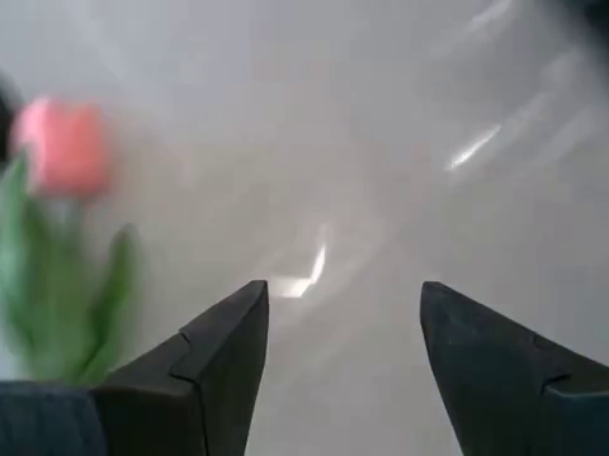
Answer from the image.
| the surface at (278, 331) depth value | 22.0 cm |
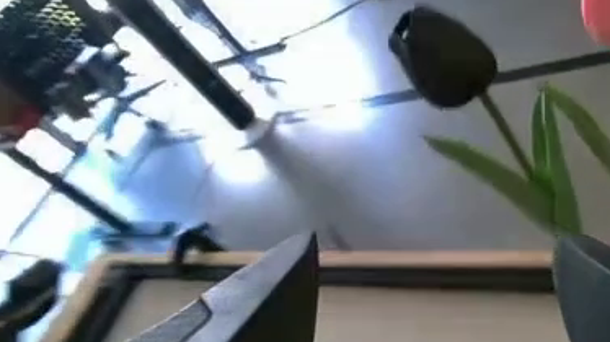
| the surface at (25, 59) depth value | 237.8 cm |
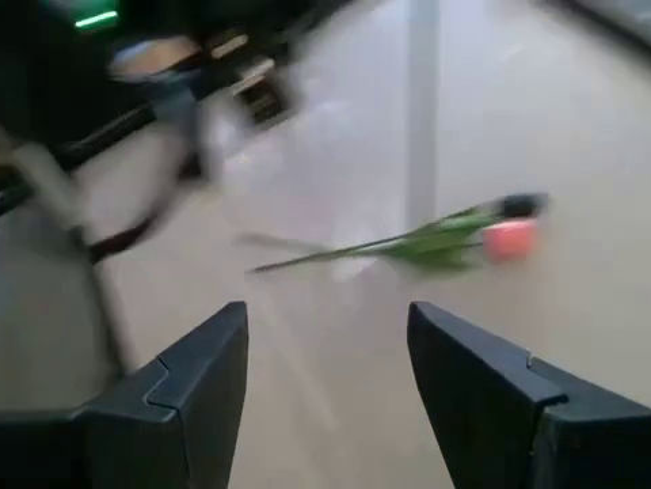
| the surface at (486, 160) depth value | 54.0 cm |
